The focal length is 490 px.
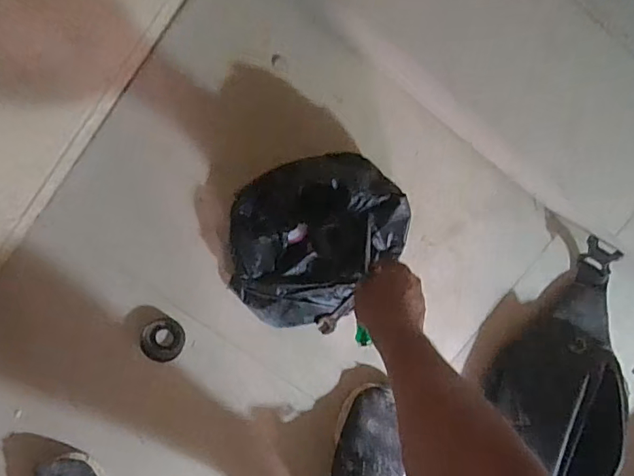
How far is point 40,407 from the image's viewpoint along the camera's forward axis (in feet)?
2.31

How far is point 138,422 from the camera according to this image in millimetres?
707

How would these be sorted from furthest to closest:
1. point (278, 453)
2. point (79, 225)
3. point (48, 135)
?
point (278, 453) > point (79, 225) > point (48, 135)

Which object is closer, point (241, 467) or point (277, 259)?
point (277, 259)

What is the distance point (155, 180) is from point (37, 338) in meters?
0.27

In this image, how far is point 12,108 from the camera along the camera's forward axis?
45.1 centimetres

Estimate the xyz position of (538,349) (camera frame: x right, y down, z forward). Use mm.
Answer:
(313, 157, 688)

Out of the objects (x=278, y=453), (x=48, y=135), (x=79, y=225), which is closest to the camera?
(x=48, y=135)

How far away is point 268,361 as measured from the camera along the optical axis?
2.341ft

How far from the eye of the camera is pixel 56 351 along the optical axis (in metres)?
0.67

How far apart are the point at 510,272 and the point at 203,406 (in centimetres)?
48.8

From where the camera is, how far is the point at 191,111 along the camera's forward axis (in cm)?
65.1

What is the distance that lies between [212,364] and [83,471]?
0.767ft

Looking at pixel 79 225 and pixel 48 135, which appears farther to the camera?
pixel 79 225

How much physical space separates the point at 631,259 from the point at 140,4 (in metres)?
0.67

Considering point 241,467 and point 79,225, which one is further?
point 241,467

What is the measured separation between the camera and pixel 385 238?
68.1cm

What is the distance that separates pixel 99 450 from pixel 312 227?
452 millimetres

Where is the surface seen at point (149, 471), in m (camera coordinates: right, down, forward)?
(-0.251, 0.349, 0.731)

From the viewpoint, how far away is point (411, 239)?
2.301ft

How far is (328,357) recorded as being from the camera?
2.352 ft

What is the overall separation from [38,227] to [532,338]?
27.25 inches

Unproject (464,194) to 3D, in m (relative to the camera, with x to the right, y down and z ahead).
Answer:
(0.206, -0.061, 0.682)
